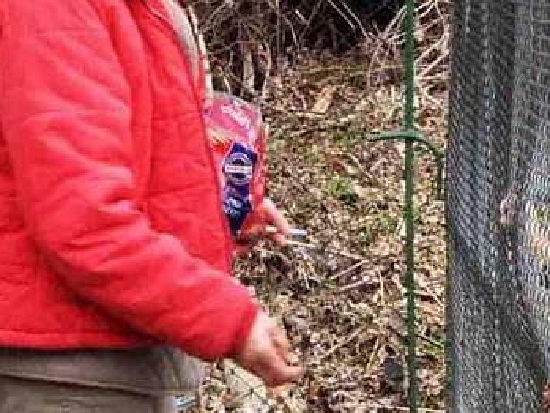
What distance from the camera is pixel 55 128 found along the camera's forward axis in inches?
124

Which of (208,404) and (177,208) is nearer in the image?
(177,208)

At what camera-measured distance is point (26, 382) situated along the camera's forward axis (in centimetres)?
341

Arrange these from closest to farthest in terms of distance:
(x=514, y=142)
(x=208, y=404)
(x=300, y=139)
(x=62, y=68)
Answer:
(x=62, y=68) → (x=514, y=142) → (x=208, y=404) → (x=300, y=139)

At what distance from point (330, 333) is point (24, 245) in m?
4.93

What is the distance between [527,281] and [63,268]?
0.92m

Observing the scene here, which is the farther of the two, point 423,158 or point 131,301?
point 423,158

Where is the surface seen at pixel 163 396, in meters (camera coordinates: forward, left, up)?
(3.53, 0.19, -0.33)

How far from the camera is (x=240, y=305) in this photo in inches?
127

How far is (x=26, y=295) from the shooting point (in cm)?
334

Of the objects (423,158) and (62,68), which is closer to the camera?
(62,68)

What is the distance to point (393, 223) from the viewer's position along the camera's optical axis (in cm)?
878

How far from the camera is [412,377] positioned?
19.1 ft

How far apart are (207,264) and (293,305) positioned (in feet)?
16.3

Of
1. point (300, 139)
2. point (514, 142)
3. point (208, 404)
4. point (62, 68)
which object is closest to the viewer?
point (62, 68)

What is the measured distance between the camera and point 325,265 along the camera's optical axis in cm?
852

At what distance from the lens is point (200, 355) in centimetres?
327

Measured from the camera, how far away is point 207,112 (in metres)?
3.85

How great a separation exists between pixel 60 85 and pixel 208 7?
620 centimetres

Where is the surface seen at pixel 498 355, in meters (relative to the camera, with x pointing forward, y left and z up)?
(4.26, -0.47, -0.31)

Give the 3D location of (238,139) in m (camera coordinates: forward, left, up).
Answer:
(3.97, 0.07, 0.13)

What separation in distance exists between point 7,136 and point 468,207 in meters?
1.95

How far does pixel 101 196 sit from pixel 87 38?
268mm
